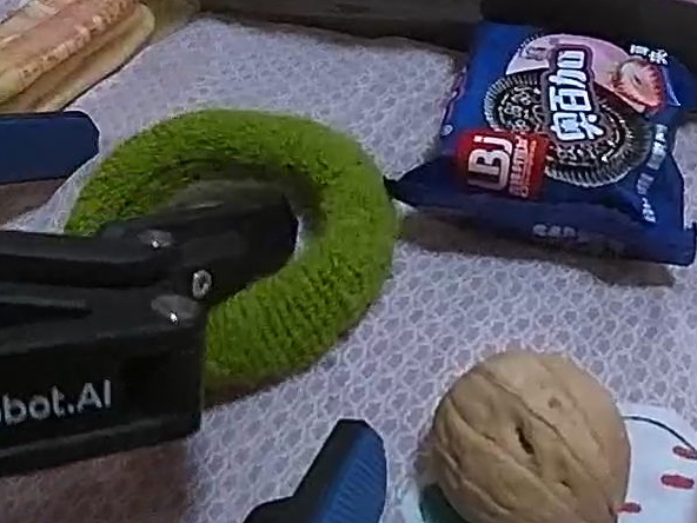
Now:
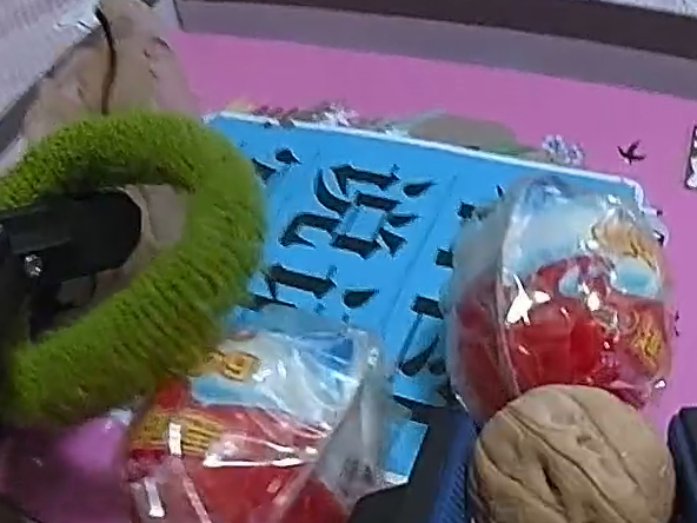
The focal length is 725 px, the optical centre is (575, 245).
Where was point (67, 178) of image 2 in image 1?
moved
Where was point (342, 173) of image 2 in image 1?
out of view
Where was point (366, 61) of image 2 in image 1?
out of view
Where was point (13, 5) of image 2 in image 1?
out of view
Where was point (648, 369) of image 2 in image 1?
out of view
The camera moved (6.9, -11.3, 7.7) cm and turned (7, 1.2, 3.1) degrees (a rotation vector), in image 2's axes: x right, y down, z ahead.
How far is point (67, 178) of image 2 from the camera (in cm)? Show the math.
Same point in image 1: it moved, so can't triangulate
Depth by eye ~ 13.4 cm
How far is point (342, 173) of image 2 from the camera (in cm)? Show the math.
Same point in image 1: out of view, so can't triangulate
Depth by eye ~ 22.7 cm
